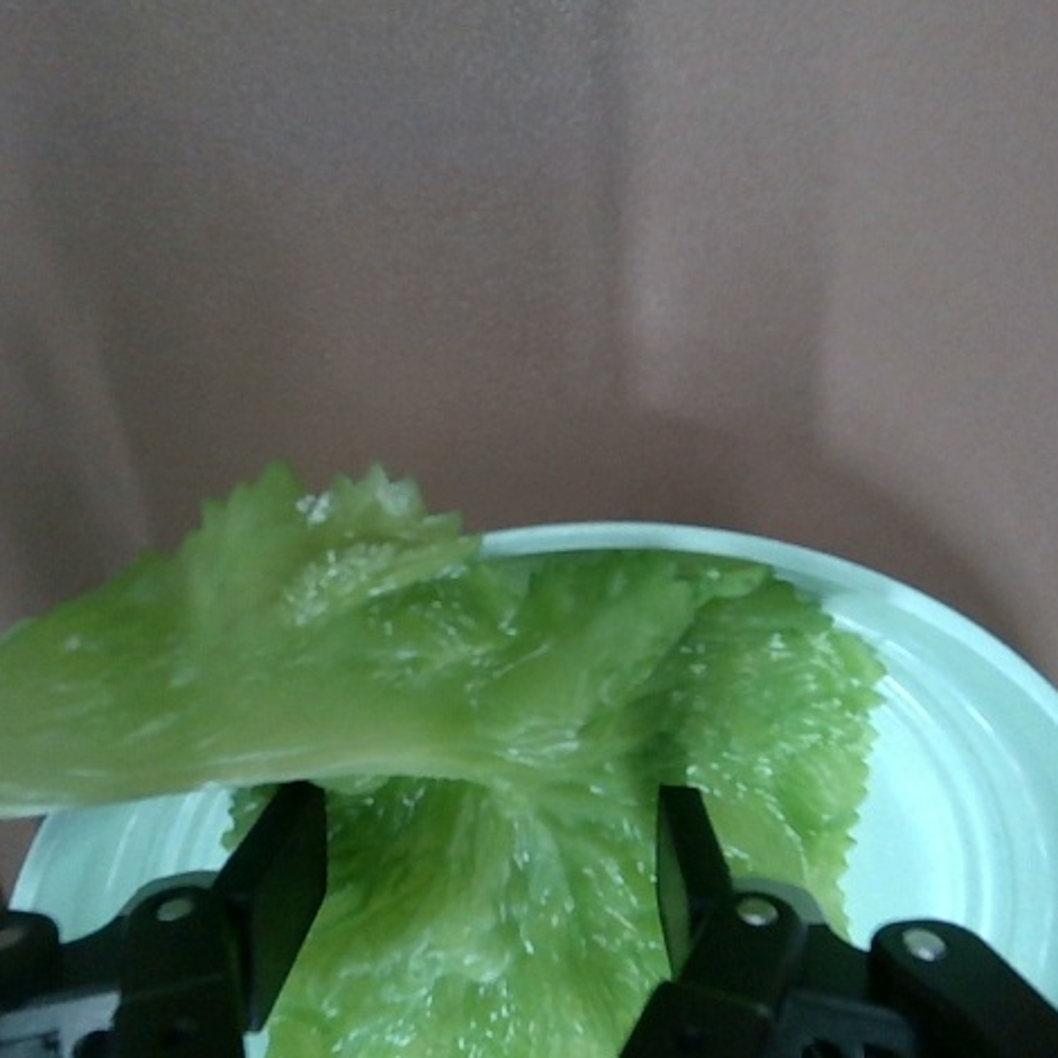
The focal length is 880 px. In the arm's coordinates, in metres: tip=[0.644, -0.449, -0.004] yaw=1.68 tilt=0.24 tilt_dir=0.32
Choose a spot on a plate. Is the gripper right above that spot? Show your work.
Plate: at (1000, 827)
Going straight down, the gripper lands at: (486, 857)
Offset right in the picture ≈ 0.094 m
Offset up in the picture ≈ 0.007 m
Picture right, in the arm's axes = (cos(yaw), sin(yaw)) = (cos(1.68), sin(1.68)) = (-0.109, 0.994)
Picture up, in the arm's axes = (-sin(yaw), cos(yaw)) = (-0.994, -0.109)
Move = offset right * picture right + offset up * picture up = 0.094 * (-0.109, 0.994) + 0.007 * (-0.994, -0.109) = (-0.017, 0.093) m
Goal = tip + move = (0.644, -0.449) + (-0.017, 0.093) = (0.627, -0.356) m
Distance to move = sqrt((-0.017)^2 + 0.093^2) = 0.095 m
Lined up (within 0.02 m)? 0.095 >= 0.02, so no
